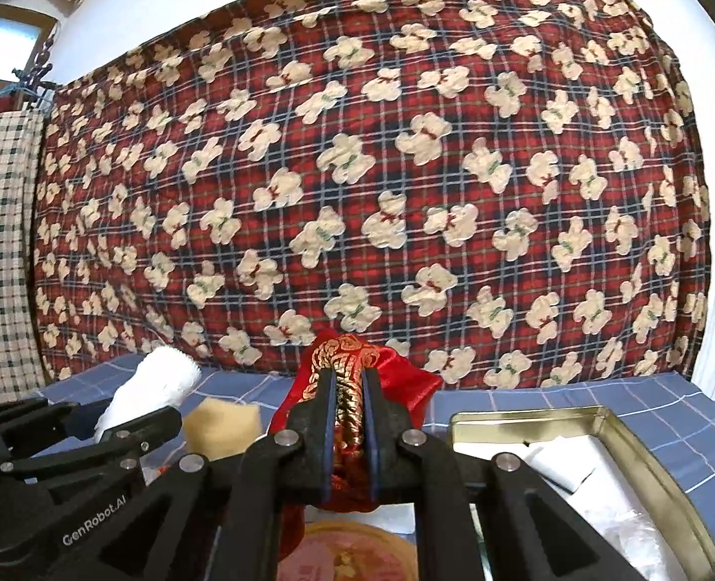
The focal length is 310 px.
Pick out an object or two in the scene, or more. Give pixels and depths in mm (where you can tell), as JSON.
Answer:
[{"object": "gold metal tin", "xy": [532, 416], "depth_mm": 268}, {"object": "checked cloth", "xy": [6, 266]}, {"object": "yellow sponge", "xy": [224, 426], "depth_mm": 220}]

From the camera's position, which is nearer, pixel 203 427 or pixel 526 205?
pixel 203 427

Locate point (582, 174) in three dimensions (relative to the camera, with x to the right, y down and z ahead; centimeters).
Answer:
(35.1, -18.1, 35.8)

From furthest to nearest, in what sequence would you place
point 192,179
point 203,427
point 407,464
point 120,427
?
1. point 192,179
2. point 203,427
3. point 120,427
4. point 407,464

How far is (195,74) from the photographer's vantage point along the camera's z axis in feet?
1.34

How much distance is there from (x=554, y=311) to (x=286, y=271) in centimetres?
40.7

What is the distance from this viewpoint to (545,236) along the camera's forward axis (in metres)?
0.38

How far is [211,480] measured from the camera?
0.06 meters

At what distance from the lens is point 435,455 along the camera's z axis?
0.07 metres

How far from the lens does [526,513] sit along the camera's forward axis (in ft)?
0.15

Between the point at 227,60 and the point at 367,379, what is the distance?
576 mm

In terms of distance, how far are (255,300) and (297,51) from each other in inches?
16.49

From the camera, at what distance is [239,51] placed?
1.266ft

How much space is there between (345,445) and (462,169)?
1.271 ft

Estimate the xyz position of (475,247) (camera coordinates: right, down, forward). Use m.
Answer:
(0.161, -0.059, 0.395)

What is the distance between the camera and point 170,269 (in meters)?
0.46

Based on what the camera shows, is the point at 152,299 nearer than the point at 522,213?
No

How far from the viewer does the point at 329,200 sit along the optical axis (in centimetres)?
40.1
